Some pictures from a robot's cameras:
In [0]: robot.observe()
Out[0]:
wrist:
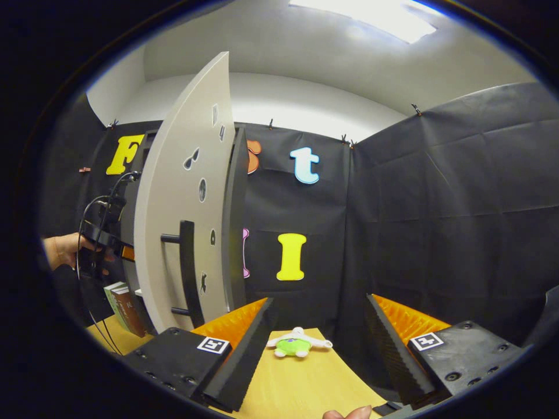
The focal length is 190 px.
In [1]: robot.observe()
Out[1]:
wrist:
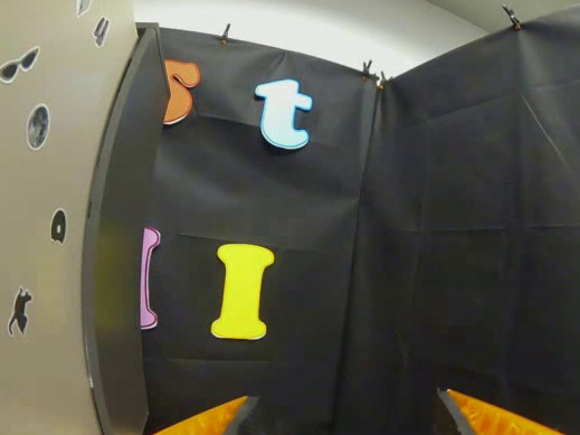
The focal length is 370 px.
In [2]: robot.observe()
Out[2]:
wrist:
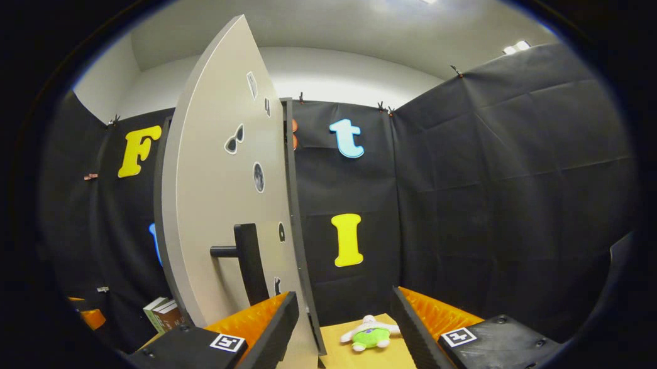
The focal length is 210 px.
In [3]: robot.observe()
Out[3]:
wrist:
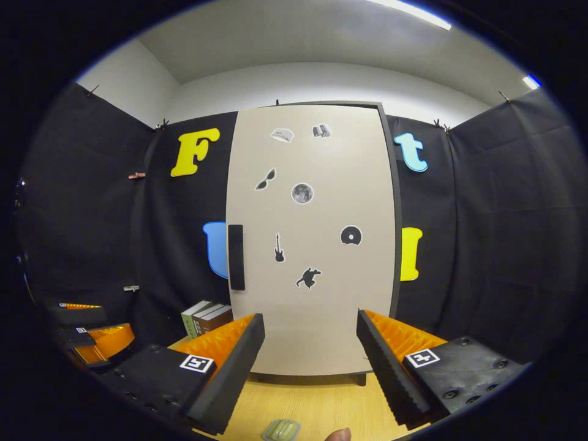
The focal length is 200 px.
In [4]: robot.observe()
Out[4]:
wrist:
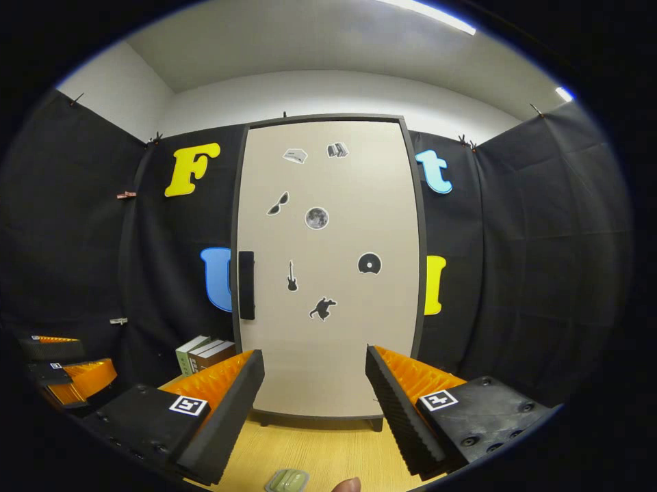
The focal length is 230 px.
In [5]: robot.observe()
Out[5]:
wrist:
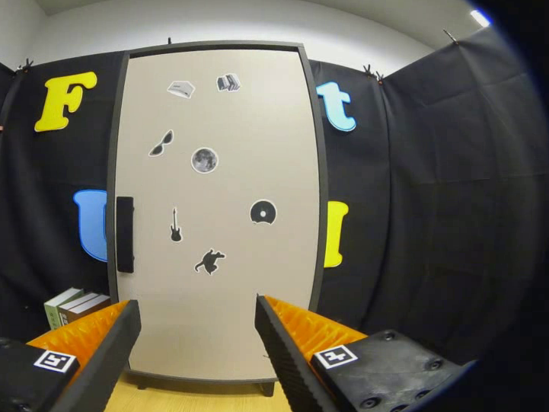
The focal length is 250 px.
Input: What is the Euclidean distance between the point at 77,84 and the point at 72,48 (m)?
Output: About 0.285 m.
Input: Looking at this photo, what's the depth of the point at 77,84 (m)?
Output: About 0.540 m.
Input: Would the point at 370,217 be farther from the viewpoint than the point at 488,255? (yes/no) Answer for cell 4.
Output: No.
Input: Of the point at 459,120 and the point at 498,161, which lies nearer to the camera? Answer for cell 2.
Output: The point at 498,161.
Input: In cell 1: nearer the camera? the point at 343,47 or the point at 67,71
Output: The point at 67,71.
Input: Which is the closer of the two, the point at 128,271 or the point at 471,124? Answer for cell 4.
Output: The point at 128,271.
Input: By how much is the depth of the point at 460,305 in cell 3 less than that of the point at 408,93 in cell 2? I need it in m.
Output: 0.879 m.
